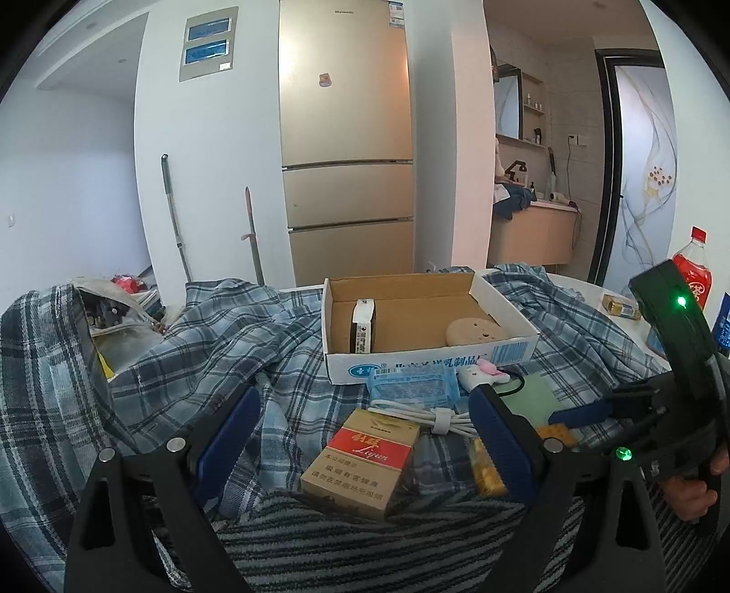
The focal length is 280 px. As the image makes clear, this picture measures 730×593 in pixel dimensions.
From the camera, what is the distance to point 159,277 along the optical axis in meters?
1.40

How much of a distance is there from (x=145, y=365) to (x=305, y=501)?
0.20 metres

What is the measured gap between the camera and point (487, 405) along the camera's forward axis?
0.09 metres

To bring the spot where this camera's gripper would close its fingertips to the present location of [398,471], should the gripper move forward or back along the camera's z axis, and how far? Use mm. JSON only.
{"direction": "forward", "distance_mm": 25}

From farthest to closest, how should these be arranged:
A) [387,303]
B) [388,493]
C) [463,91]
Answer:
1. [463,91]
2. [387,303]
3. [388,493]

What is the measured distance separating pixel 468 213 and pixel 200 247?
148.1 centimetres

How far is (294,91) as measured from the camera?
785 mm

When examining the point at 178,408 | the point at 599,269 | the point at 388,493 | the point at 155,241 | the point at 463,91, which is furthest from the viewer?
the point at 599,269

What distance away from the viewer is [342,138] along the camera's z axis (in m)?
0.92

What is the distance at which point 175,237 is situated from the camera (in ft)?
4.37

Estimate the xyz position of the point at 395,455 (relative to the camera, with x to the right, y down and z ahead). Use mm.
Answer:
(21, 99, 169)

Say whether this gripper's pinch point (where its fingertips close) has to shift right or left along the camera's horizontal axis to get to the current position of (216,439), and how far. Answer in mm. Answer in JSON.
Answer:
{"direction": "left", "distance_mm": 44}

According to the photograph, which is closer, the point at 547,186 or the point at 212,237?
the point at 212,237

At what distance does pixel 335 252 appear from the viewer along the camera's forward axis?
1121 millimetres

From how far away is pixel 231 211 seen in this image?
1.38 m

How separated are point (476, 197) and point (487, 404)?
137.7cm

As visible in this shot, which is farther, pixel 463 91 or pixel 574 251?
pixel 574 251

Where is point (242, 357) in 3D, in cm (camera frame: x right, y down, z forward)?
(-12.9, 5.3, 27.5)

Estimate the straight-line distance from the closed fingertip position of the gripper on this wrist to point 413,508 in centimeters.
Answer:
9.7

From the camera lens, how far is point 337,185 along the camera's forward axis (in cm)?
100.2

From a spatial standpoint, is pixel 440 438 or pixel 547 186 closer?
pixel 440 438

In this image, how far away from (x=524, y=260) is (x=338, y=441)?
167.2 cm

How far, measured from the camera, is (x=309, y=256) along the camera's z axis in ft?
3.61

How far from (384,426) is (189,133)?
169.1 cm

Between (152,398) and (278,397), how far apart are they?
0.423ft

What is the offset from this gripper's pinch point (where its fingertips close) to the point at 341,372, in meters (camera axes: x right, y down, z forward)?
(-0.022, 0.027, 0.131)

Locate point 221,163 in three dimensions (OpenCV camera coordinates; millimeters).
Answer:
(-778, -788, 1237)
